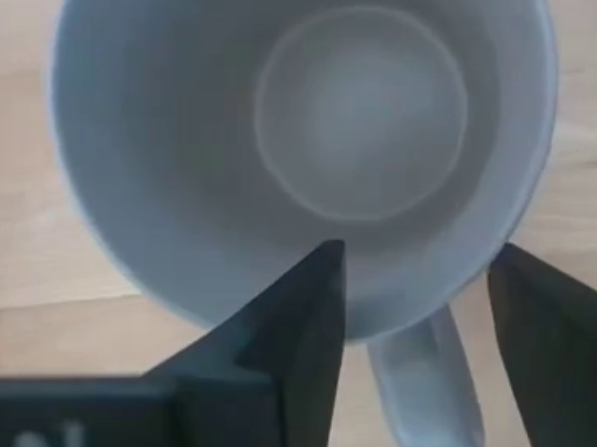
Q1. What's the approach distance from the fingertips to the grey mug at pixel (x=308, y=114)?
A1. Approximately 63 millimetres.

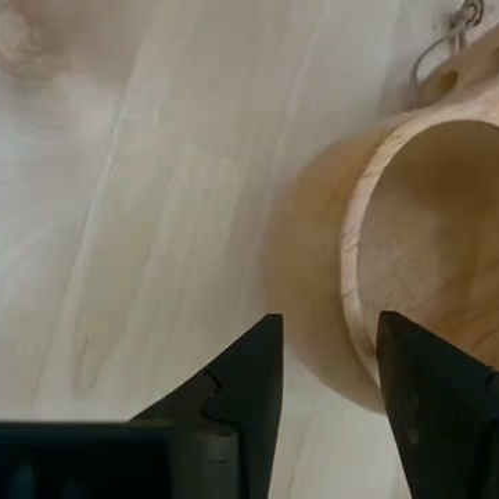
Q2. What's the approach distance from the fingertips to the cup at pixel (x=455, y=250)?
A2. Approximately 60 millimetres.

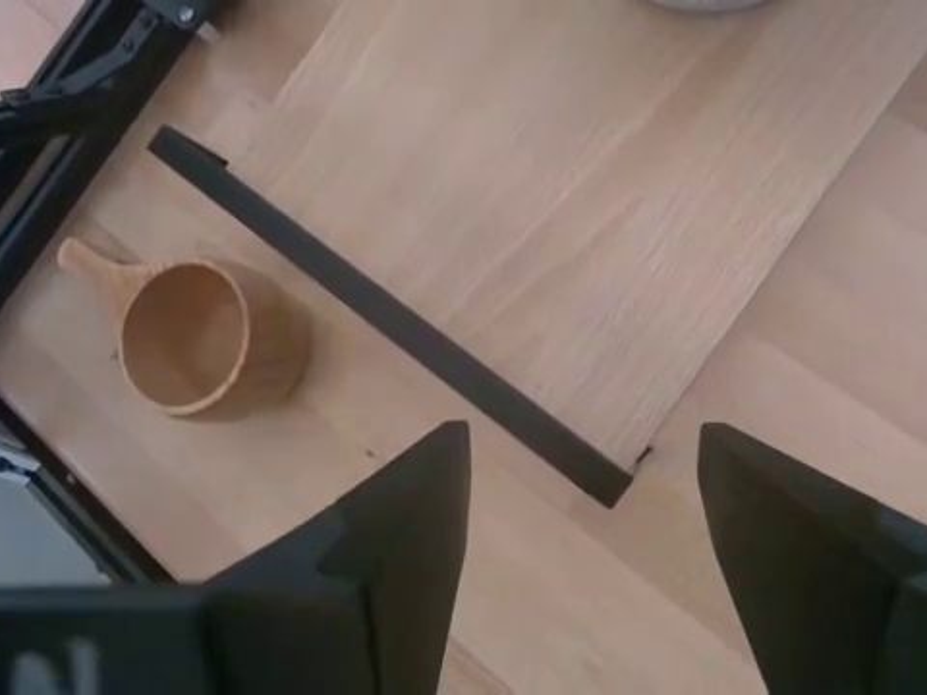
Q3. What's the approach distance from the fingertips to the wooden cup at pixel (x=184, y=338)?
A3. Approximately 265 millimetres.

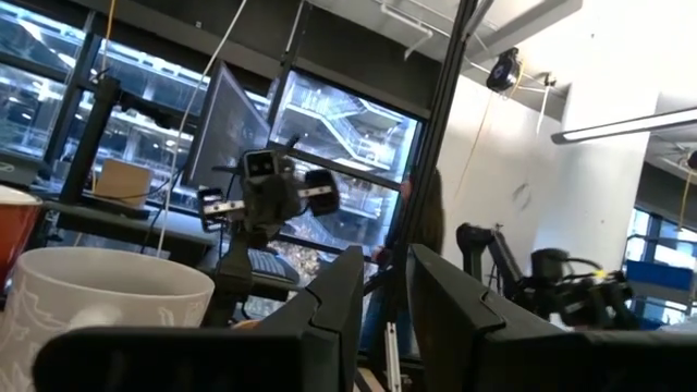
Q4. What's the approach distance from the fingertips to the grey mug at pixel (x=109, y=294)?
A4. Approximately 46 millimetres.

